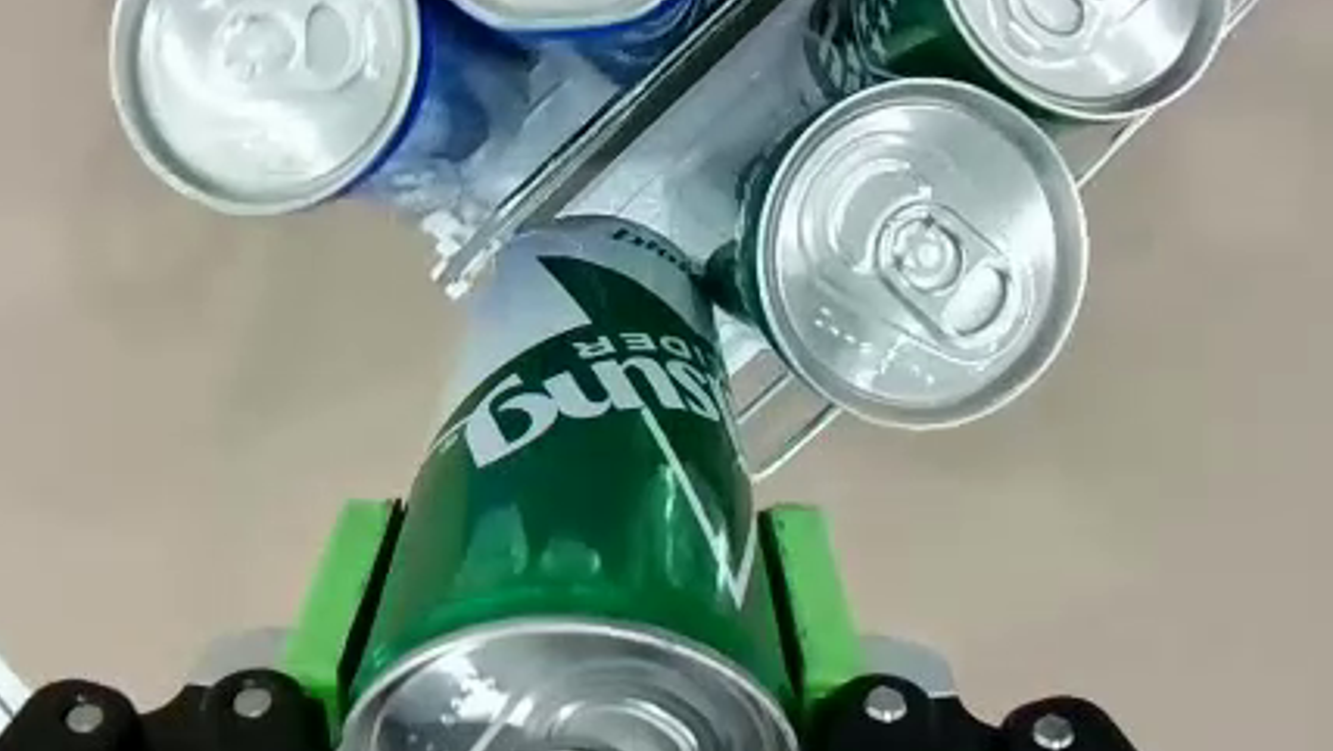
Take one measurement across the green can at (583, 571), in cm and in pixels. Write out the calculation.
Real size ≈ 4.0 cm
Endpoints: (390, 571), (764, 571)
Apparent size = 764 − 390 = 374 px
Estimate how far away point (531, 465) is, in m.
0.119
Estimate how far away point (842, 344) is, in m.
0.164
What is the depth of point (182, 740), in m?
0.100
